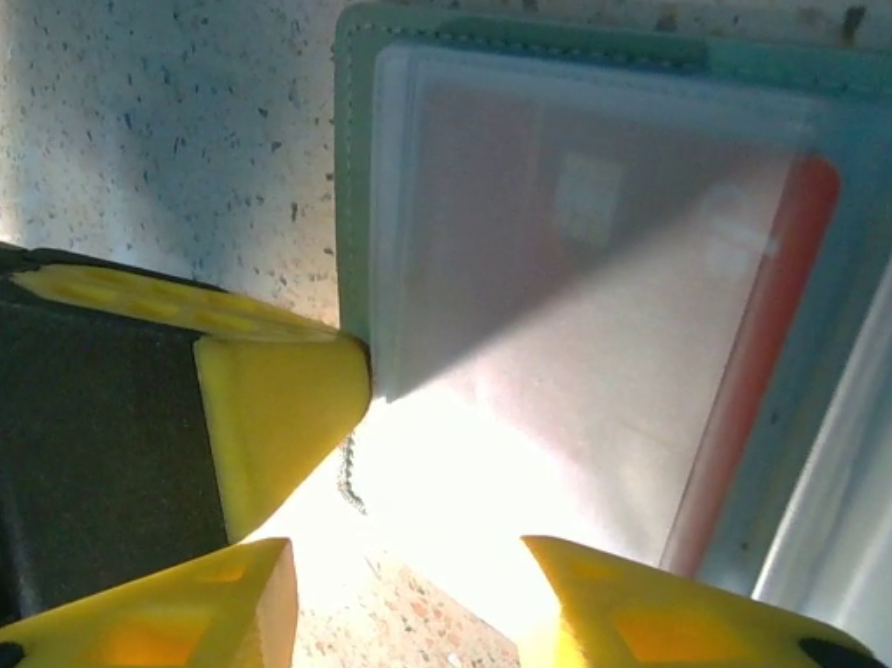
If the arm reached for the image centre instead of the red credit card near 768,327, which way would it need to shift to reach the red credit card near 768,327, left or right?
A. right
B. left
A
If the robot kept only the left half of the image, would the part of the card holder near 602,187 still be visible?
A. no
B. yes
A
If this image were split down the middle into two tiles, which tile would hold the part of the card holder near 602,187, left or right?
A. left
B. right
B
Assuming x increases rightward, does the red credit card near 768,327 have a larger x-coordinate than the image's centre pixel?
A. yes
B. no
A
